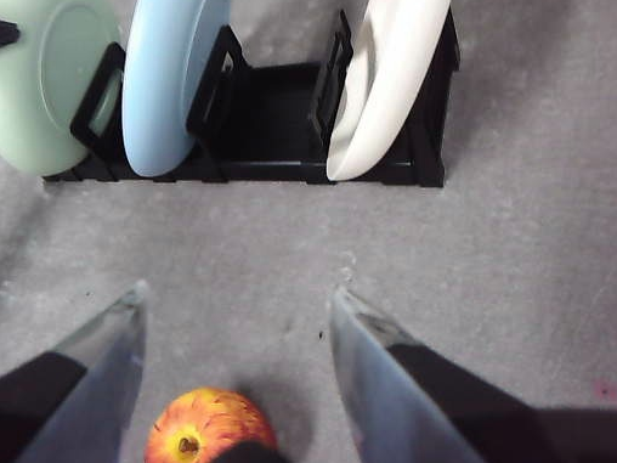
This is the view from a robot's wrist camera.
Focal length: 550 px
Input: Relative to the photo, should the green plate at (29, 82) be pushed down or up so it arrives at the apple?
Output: down
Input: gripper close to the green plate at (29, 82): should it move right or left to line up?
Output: left
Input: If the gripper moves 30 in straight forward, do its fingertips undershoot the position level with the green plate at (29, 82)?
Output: no
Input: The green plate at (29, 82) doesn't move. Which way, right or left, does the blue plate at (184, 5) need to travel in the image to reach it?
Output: left
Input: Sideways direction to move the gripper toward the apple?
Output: left
